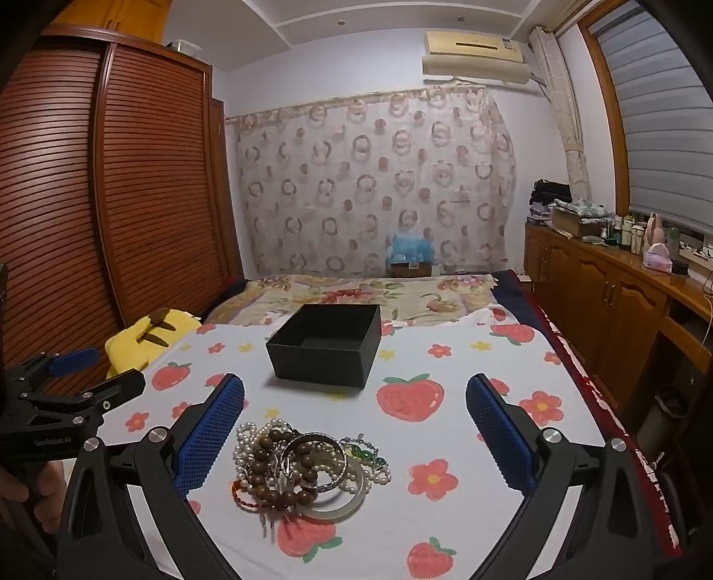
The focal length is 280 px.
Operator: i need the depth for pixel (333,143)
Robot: 1.92 m
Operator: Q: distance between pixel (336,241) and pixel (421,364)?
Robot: 1.97 m
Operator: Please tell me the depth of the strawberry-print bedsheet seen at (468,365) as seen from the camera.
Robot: 0.34 m
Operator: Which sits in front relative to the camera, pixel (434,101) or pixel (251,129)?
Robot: pixel (434,101)
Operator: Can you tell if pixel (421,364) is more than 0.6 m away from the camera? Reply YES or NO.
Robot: NO
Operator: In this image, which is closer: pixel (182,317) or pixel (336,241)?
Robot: pixel (182,317)
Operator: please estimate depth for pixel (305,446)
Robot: 0.23 m
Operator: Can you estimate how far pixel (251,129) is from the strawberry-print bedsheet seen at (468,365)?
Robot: 2.48 m
